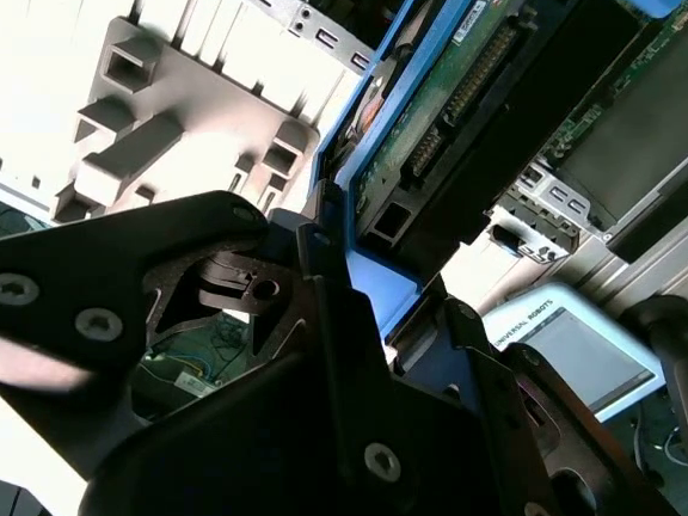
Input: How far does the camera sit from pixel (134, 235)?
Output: 8.6 centimetres
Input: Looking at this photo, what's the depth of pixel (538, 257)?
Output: 36.6 centimetres
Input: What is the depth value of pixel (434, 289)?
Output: 14.0 centimetres
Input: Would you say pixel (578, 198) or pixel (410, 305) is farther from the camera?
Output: pixel (578, 198)
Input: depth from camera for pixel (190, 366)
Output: 172.4 centimetres
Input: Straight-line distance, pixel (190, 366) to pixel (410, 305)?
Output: 173.3 centimetres
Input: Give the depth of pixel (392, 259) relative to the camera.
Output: 13.4 centimetres
